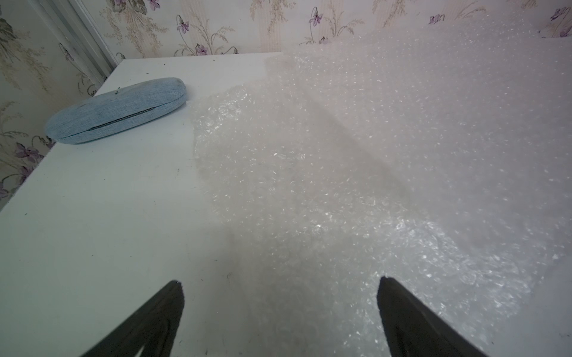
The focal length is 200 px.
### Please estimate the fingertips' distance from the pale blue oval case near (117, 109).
0.286 meters.

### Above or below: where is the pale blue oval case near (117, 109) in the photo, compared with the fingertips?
Above.

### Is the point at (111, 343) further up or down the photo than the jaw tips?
Down.

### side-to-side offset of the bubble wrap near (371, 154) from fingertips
0.094 meters to the right.

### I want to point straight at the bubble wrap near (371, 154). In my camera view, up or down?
Up.

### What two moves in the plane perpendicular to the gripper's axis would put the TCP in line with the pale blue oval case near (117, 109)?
0.206 meters to the left; 0.045 meters up.

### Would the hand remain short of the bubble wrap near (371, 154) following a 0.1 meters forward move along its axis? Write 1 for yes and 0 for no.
1

